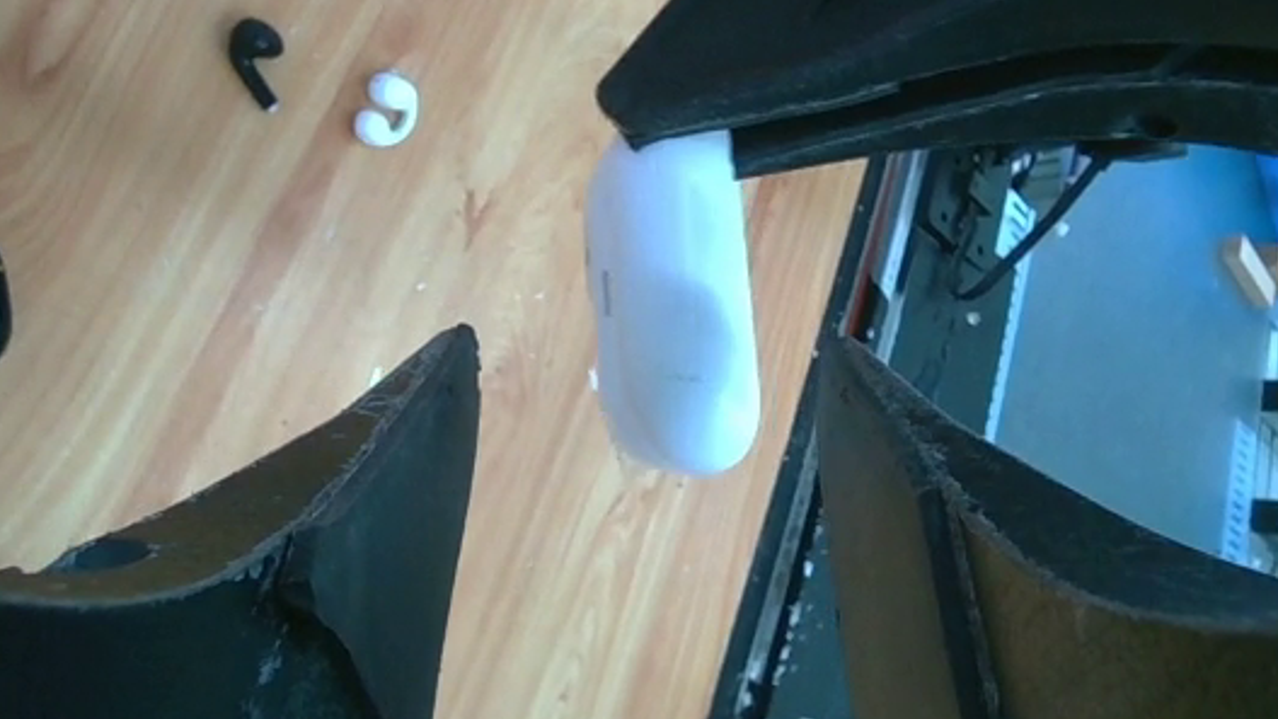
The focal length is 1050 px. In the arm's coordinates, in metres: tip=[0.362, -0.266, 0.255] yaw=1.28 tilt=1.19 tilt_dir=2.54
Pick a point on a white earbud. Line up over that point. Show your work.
White earbud: at (383, 131)
Going straight down, the gripper lands at: (182, 387)
Offset right in the picture ≈ 0.060 m
Offset up in the picture ≈ 0.095 m
Picture right, in the arm's axes = (cos(yaw), sin(yaw)) = (cos(1.28), sin(1.28)) = (0.287, 0.958)
Picture up, in the arm's axes = (-sin(yaw), cos(yaw)) = (-0.958, 0.287)
Move = offset right × picture right + offset up × picture up = 0.060 × (0.287, 0.958) + 0.095 × (-0.958, 0.287) = (-0.074, 0.085) m
New position = tip + move = (0.362, -0.266) + (-0.074, 0.085) = (0.288, -0.181) m
Length of the move = √((-0.074)² + 0.085²) = 0.113 m
Lined up already (within 0.02 m)? 0.113 ≥ 0.02, so no
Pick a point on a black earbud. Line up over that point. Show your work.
Black earbud: at (255, 42)
Going straight down, the gripper lands at: (182, 387)
Offset right in the picture ≈ 0.010 m
Offset up in the picture ≈ 0.117 m
Picture right, in the arm's axes = (cos(yaw), sin(yaw)) = (cos(1.28), sin(1.28)) = (0.287, 0.958)
Picture up, in the arm's axes = (-sin(yaw), cos(yaw)) = (-0.958, 0.287)
Move = offset right × picture right + offset up × picture up = 0.010 × (0.287, 0.958) + 0.117 × (-0.958, 0.287) = (-0.109, 0.043) m
New position = tip + move = (0.362, -0.266) + (-0.109, 0.043) = (0.253, -0.223) m
Length of the move = √((-0.109)² + 0.043²) = 0.117 m
Lined up already (within 0.02 m)? 0.117 ≥ 0.02, so no
